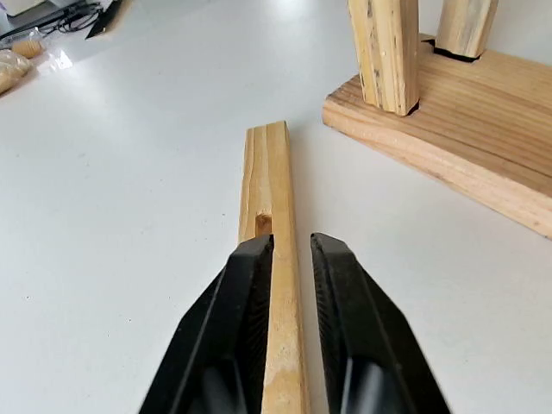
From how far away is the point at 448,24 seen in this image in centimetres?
21.6

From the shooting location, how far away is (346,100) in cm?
22.5

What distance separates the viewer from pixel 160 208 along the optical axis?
8.67 inches

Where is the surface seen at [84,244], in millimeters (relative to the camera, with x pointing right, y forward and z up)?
(-161, 211, -17)

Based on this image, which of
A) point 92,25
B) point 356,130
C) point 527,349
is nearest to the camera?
point 527,349

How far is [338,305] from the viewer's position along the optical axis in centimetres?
6.1

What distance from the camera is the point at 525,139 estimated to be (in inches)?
6.51

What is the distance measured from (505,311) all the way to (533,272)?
0.030 meters

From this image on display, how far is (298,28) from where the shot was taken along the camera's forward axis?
370 mm

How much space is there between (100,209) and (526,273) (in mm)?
313

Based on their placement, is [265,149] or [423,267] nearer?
[423,267]

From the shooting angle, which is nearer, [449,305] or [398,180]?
[449,305]

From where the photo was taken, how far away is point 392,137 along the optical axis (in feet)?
0.663

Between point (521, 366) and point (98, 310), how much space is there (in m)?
0.246

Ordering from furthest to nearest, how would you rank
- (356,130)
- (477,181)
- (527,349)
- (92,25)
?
(92,25) > (356,130) > (477,181) > (527,349)

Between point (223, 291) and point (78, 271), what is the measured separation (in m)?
0.192

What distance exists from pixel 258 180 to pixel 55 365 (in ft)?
0.574

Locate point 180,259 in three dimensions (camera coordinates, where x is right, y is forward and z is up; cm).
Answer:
(-7.5, 18.9, -2.6)

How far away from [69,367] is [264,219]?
14.9cm

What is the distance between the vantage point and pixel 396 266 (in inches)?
6.32

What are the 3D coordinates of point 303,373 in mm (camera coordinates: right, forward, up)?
(9, 120, -69)

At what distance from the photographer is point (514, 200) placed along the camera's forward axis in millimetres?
158
